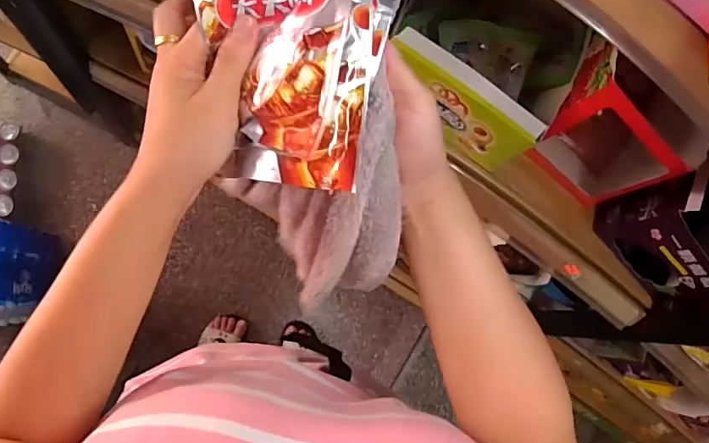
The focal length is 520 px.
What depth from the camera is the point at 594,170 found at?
55.9 centimetres

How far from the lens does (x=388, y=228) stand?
31.7 cm

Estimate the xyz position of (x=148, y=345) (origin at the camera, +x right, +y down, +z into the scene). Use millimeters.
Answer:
(-508, 309, 1198)

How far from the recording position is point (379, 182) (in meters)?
0.303

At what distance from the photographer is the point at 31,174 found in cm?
119.9

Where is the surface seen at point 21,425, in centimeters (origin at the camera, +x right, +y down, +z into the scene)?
(-19.5, 12.3, 24.6)

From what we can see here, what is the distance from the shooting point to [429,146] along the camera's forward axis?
303mm

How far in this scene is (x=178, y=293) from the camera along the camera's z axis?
1220 millimetres

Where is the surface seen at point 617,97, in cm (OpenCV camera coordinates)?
(21.5, -10.0, 37.2)

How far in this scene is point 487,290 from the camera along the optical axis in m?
0.319

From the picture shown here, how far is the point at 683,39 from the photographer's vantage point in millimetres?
216

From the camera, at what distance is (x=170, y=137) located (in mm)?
265
